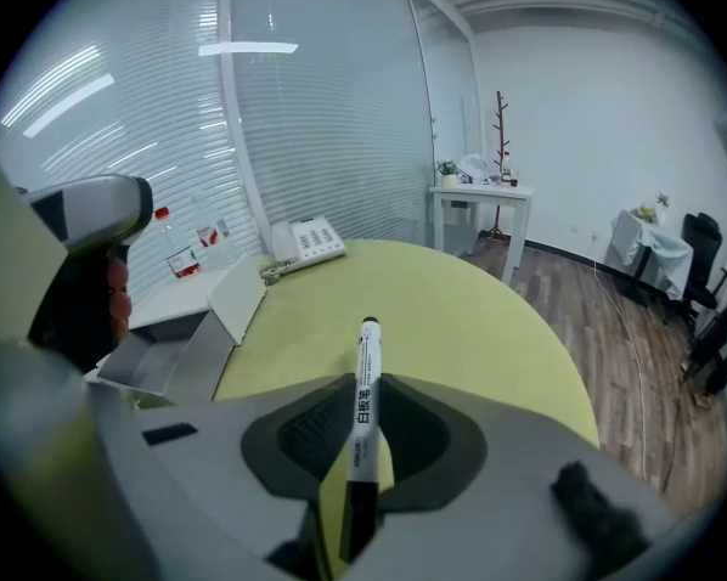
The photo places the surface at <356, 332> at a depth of 23 centimeters.
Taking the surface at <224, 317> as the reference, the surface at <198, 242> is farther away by 24 centimeters.
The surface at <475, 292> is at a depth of 25 centimeters.
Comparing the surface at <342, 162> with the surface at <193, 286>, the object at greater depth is the surface at <342, 162>.
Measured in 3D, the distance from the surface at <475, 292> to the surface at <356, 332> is 19 centimeters.
